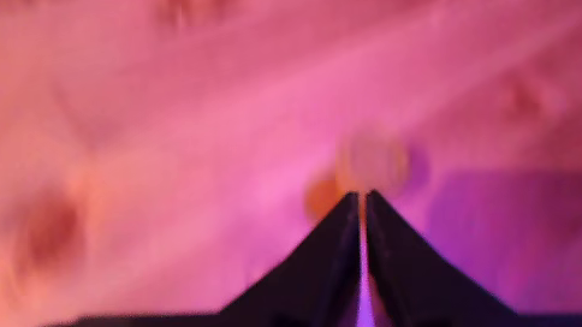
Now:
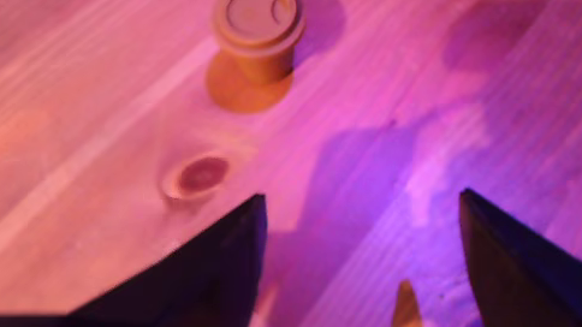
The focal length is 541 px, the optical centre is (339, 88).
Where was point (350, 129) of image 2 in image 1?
hidden
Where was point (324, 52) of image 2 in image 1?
[411, 206]
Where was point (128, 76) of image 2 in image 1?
[246, 181]
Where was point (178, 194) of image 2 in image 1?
hidden
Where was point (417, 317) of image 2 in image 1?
out of view
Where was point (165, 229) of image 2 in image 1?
out of view
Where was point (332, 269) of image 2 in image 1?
out of view
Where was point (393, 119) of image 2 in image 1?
hidden
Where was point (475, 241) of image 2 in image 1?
on the gripper
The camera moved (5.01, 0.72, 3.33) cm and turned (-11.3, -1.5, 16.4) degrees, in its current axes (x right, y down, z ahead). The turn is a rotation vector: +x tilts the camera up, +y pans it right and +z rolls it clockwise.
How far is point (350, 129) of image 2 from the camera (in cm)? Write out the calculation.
Same point in image 1: hidden, so can't triangulate
Depth ≈ 19.1 cm
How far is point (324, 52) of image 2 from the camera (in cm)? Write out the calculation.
Same point in image 1: (411, 206)
Lens distortion: small
Corrected for the turn = (411, 206) rotated by (11.3, 1.5, -16.4) degrees = (439, 73)
Disparity in x = 439 − 324 = 115 px
Pixels from centre = 439 − 339 = 100 px
Depth = (focal length × move right − pixels from centre × move ahead) / disparity = (541 × 5.01 − 100 × 3.33) / 115 = (2710.41 − 333) / 115 = 2377.41 / 115 = 20.7 cm
